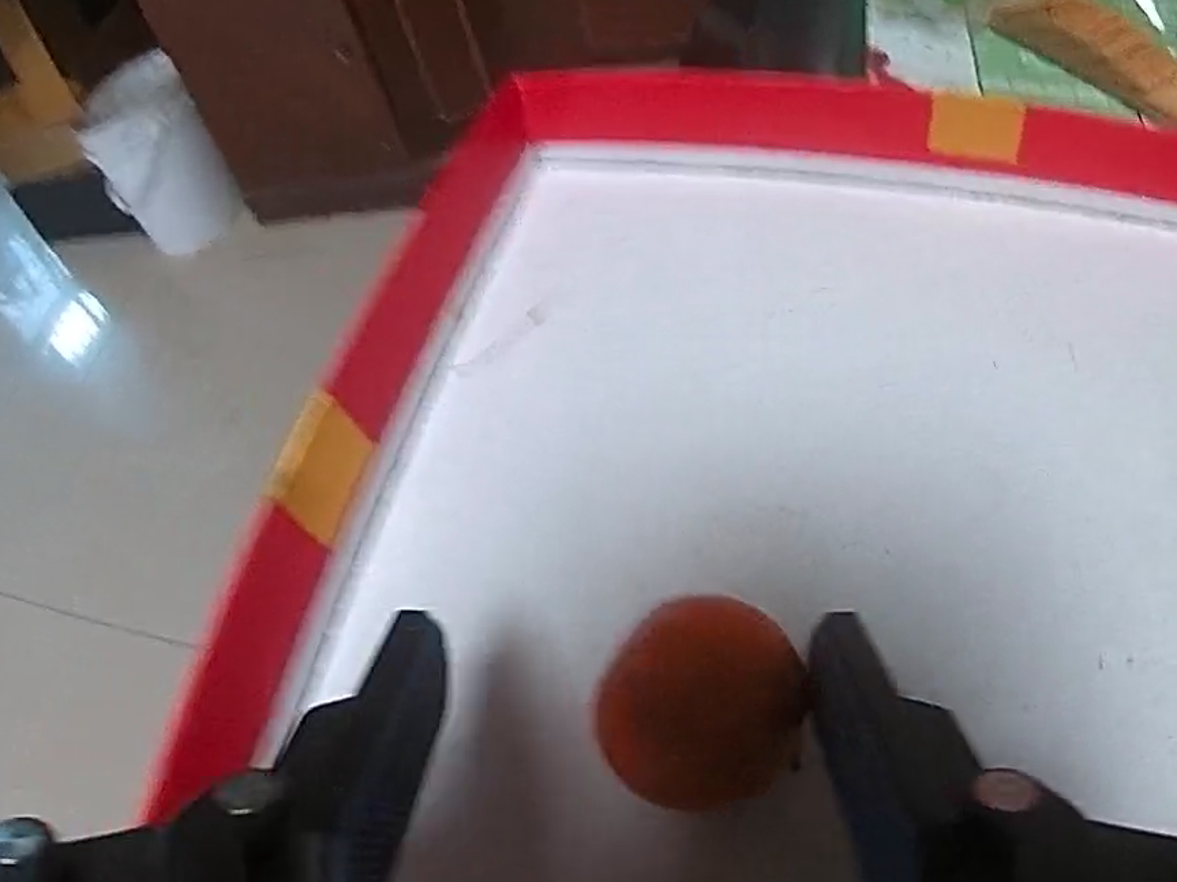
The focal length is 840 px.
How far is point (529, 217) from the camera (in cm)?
21.9
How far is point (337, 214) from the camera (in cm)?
154.6
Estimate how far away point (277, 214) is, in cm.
156.7
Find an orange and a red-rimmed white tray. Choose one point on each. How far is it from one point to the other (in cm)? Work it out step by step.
Orange: at (700, 710), depth ≈ 11.0 cm
Red-rimmed white tray: at (1056, 396), depth ≈ 16.5 cm
Gap across the image ≈ 9.4 cm
Depth gap = 16.5 - 11.0 = 5.5 cm
Distance = √(gap across the image² + depth gap²) = √(9.4² + 5.5²) = 10.9 cm
